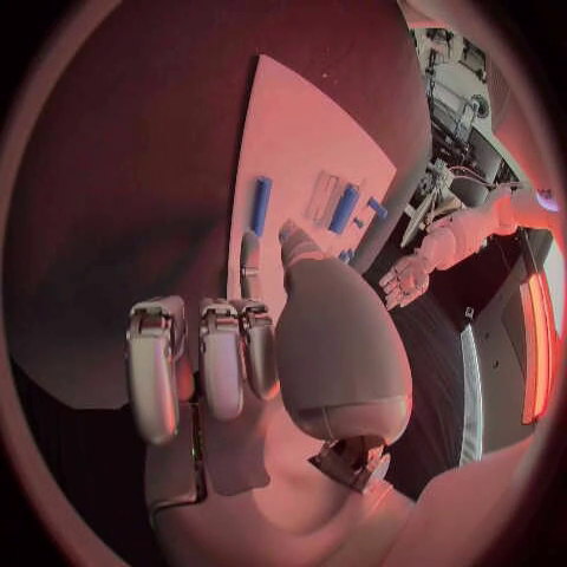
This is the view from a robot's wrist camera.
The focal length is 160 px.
1. Would you say point 272,286 or point 190,168 is farther from the camera?
point 272,286
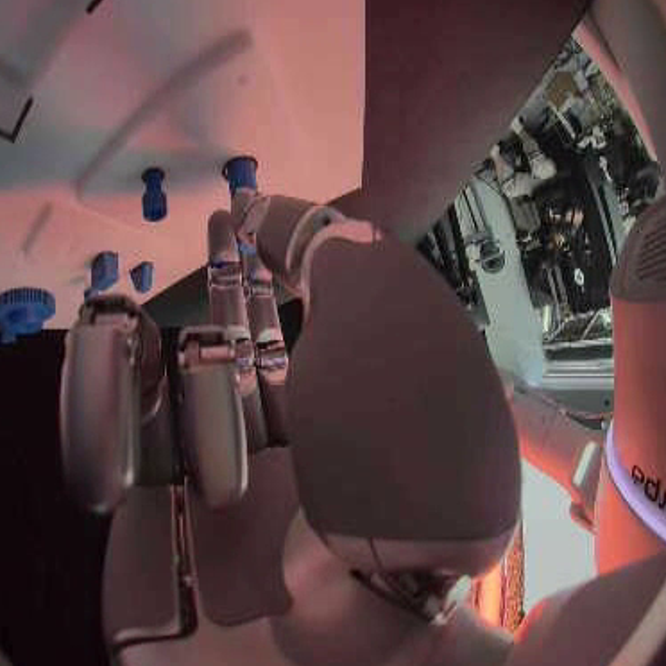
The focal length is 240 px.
2. Would you say point 407,79 or point 462,122 is farther from the camera?
point 462,122
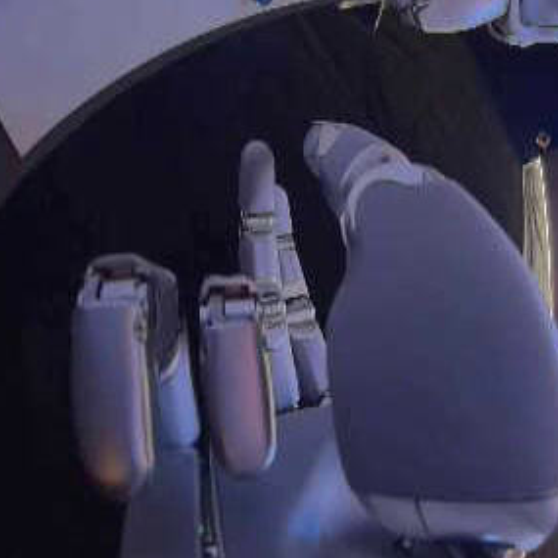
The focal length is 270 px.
3. Would you say point 138,44 or point 232,2 is farther from the camera?
point 232,2
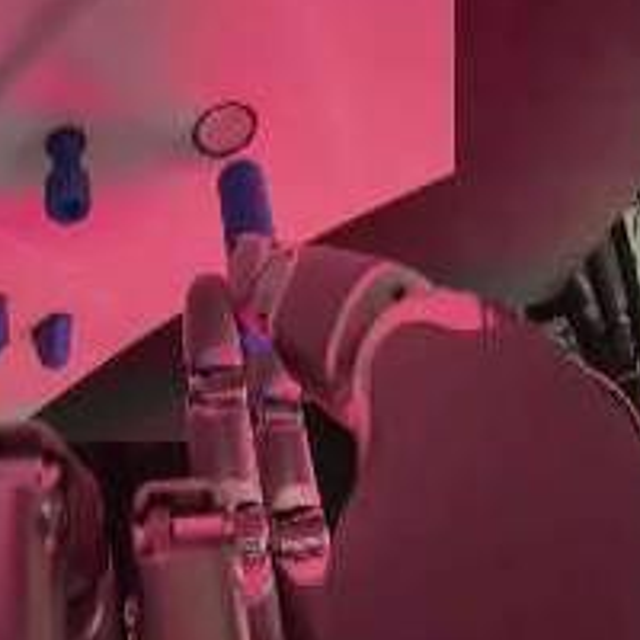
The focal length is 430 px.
4. Would you say point 180,216 or point 59,171 is farther from the camera?
point 180,216
